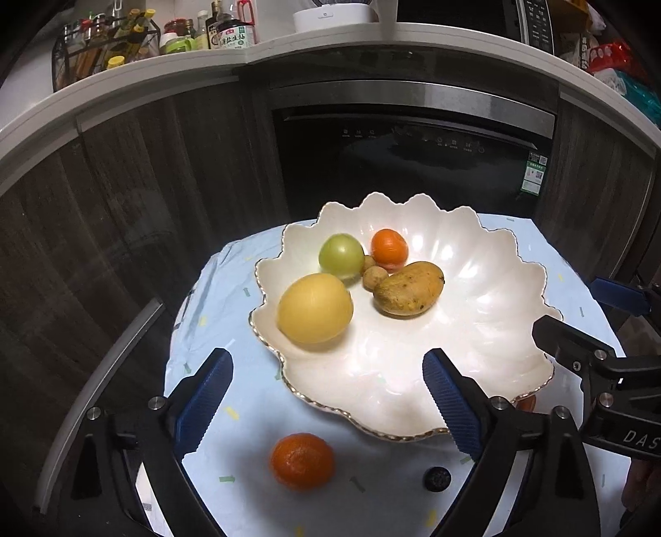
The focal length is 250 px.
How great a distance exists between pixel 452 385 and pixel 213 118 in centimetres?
53.9

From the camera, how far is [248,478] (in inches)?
5.81

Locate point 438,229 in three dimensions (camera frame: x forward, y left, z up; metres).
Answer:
(0.294, -0.139, 0.066)

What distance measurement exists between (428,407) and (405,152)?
445mm

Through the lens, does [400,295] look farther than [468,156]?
No

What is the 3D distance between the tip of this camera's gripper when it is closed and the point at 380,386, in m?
0.093

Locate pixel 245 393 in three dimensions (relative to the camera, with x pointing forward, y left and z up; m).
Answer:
(0.203, 0.073, -0.100)

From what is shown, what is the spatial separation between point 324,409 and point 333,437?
61 millimetres

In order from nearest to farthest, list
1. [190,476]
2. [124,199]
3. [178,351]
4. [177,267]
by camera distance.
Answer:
[190,476] → [178,351] → [124,199] → [177,267]

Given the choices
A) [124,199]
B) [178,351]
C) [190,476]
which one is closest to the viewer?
[190,476]

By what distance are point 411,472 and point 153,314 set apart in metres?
0.451

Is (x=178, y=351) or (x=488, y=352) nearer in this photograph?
(x=488, y=352)

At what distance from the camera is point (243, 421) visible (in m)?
0.184

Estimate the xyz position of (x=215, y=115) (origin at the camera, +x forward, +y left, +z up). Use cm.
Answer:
(38.3, 21.9, 32.5)

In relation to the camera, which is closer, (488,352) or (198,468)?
(198,468)

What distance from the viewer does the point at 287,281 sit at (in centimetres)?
24.5

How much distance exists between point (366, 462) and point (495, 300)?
0.207 metres

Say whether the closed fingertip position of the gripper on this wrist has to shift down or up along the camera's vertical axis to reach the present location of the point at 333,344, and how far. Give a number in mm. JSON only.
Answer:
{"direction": "down", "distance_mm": 23}

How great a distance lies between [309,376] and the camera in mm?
174

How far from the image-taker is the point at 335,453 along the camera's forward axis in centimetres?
16.4

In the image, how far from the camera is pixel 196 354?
22.9 cm

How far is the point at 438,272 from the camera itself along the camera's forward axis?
0.237 meters

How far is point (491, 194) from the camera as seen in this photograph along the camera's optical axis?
41.0 centimetres

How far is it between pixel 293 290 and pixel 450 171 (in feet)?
1.364

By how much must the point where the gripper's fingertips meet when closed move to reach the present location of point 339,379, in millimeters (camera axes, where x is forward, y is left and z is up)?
(64, -10, -44)

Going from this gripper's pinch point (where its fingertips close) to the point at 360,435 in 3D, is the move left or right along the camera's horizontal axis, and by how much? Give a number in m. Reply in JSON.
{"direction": "right", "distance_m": 0.027}

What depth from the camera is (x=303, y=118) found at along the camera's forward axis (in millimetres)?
459
